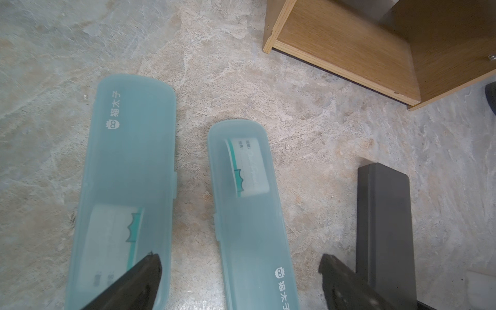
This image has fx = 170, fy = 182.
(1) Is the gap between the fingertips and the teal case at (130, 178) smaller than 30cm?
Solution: Yep.
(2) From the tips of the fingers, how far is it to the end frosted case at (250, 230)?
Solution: The gap is 0.085m.
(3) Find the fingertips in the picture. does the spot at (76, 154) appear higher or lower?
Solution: In the picture, the spot at (76, 154) appears higher than the fingertips.
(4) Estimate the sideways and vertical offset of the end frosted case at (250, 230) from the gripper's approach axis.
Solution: The gripper should go 0.009m right and 0.052m down.
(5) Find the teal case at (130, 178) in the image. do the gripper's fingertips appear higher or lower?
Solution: The gripper's fingertips are lower in the image.
